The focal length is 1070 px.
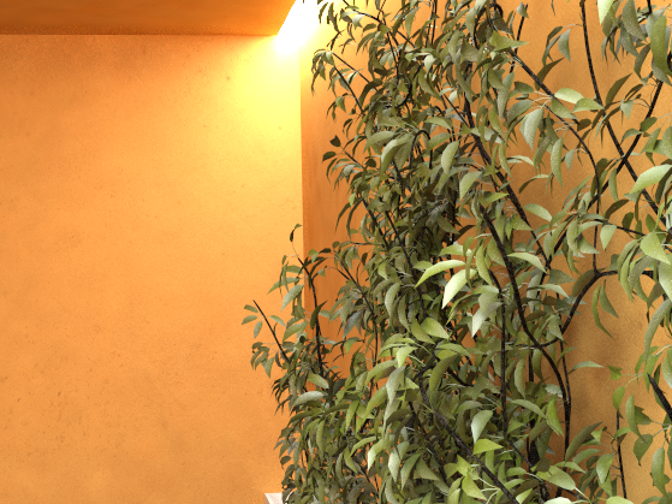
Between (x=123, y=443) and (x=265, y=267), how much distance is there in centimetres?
127

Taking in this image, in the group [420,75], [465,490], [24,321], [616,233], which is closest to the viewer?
[465,490]

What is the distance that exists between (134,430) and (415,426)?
4419 millimetres

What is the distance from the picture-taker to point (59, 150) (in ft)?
19.2

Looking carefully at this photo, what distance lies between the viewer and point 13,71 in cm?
583

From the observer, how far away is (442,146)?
2.33 m

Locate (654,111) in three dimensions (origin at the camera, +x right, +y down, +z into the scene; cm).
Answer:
(55, -24, 190)

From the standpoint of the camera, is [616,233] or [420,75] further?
[420,75]

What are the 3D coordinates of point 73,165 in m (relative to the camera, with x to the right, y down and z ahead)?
(-1.46, -0.48, 5.87)

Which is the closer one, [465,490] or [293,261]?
[465,490]

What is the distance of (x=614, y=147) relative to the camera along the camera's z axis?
2059mm

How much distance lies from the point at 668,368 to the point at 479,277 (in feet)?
1.91

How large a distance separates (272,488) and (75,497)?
1107 mm

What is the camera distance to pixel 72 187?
5.87 metres

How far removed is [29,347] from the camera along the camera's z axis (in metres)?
5.80

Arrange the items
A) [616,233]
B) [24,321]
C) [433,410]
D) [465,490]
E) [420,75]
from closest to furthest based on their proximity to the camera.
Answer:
1. [465,490]
2. [433,410]
3. [616,233]
4. [420,75]
5. [24,321]

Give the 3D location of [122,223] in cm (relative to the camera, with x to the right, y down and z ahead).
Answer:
(-120, -16, 591)

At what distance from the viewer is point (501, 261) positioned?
1955 millimetres

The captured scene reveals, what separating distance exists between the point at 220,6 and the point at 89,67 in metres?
0.96

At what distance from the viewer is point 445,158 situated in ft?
6.68

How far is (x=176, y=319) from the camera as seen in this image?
19.5 ft

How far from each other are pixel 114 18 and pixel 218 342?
185 centimetres
